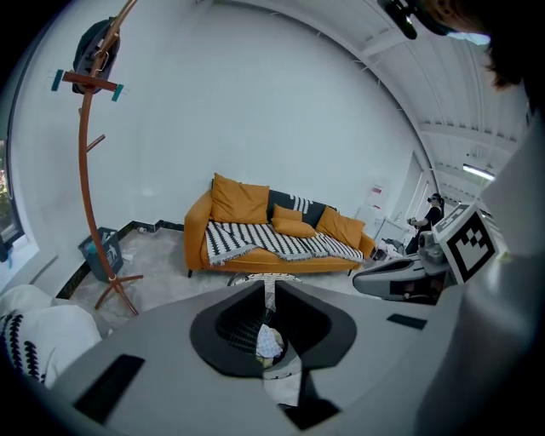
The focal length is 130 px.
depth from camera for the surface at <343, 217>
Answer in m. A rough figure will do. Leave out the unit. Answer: 1.4
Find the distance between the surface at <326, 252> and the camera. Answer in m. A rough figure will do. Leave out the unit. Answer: 1.0
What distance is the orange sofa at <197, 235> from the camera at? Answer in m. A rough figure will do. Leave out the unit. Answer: 0.6
